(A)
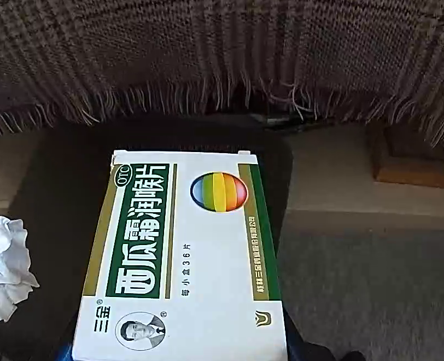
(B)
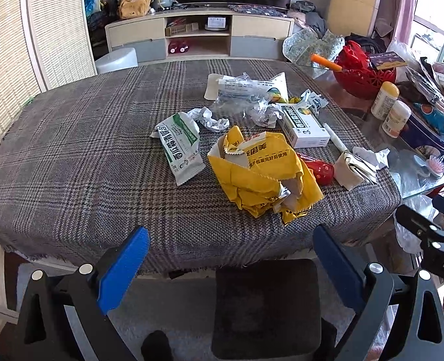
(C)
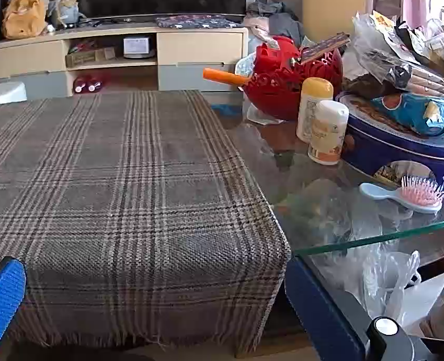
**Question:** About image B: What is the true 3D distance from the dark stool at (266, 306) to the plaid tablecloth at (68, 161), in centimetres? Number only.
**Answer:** 41.8

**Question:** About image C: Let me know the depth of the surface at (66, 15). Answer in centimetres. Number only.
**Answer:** 159.8

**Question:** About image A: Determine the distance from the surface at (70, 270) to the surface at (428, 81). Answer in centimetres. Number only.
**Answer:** 24.9

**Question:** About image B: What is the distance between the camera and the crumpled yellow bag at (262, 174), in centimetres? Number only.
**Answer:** 17.5

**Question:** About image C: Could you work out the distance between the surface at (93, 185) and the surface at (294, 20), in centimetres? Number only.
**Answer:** 188.0

